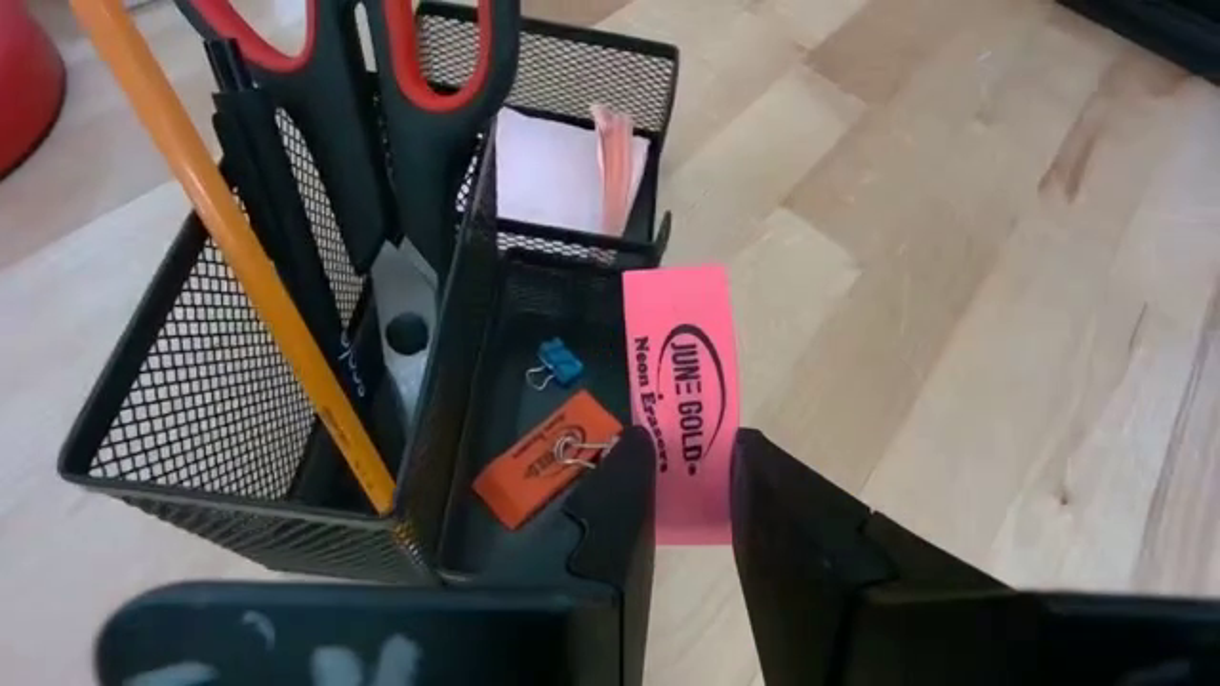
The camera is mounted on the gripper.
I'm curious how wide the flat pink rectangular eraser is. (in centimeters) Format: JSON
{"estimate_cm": 1.9}
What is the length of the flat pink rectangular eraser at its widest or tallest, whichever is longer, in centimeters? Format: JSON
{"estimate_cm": 5.1}
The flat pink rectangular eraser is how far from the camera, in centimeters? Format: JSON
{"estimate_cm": 11.3}
